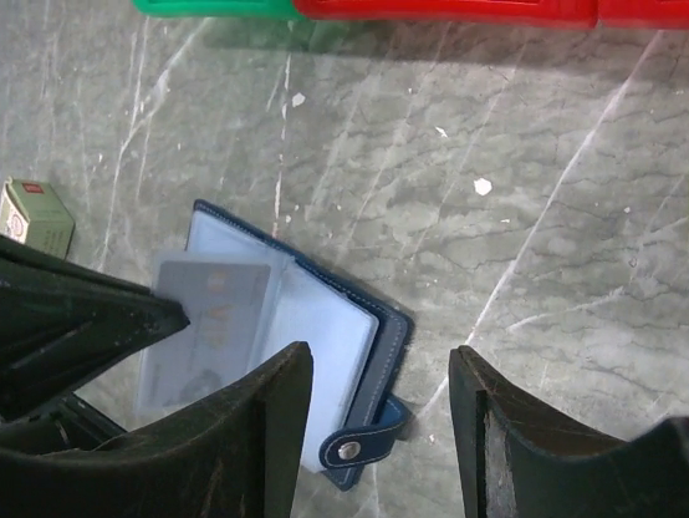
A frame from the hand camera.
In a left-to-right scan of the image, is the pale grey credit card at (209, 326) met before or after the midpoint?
before
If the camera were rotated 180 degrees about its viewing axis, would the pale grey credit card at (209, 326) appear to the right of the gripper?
yes
